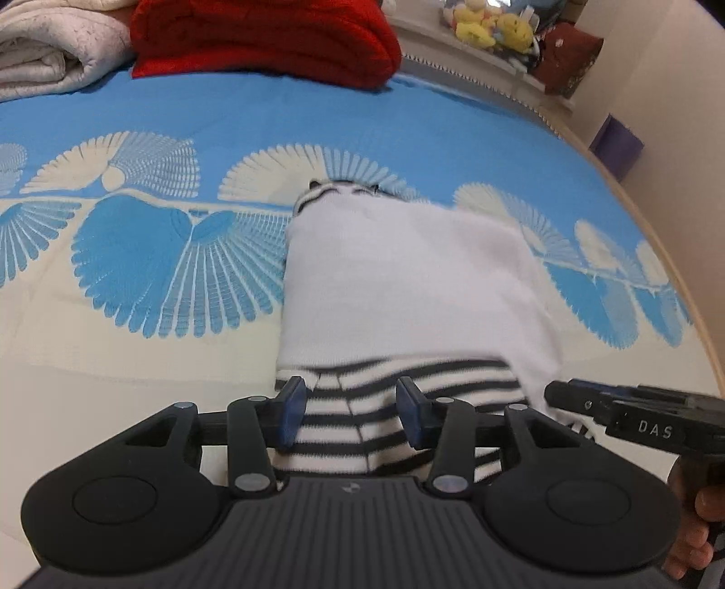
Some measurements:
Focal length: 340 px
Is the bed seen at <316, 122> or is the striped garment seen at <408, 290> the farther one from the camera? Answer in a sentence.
I'd go with the bed.
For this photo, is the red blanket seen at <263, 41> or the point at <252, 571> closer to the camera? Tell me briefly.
The point at <252, 571>, I think.
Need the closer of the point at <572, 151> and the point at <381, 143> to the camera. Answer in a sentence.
It's the point at <381, 143>.
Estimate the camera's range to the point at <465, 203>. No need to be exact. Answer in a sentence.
The point at <465, 203> sits about 18 inches away.
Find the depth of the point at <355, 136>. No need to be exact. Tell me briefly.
Maybe 19 inches.
